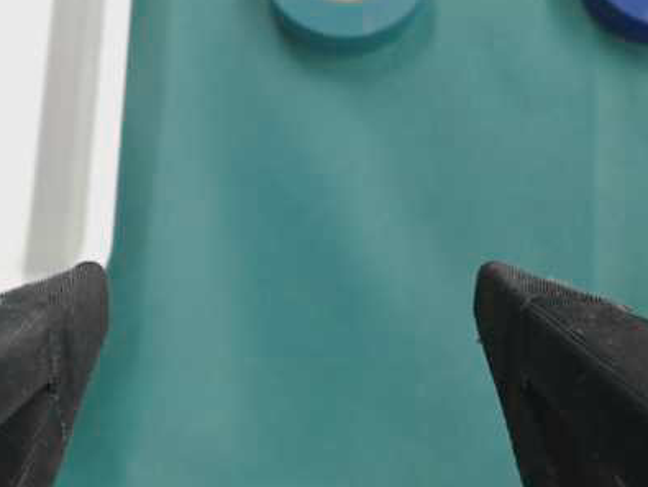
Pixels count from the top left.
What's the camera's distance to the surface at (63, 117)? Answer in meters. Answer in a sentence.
The camera sees the surface at (63, 117) at a depth of 0.44 meters.
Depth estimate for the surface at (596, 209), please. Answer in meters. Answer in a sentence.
Relative to the camera, the surface at (596, 209) sits at a depth of 0.44 meters.
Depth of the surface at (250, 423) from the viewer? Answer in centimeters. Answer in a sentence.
The surface at (250, 423) lies at roughly 41 centimeters from the camera.
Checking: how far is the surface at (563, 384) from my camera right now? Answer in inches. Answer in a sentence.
Measured from the camera, the surface at (563, 384) is 5 inches away.
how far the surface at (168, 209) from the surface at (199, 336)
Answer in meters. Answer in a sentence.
The distance from the surface at (168, 209) to the surface at (199, 336) is 0.06 meters.
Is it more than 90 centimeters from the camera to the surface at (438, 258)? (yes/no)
No
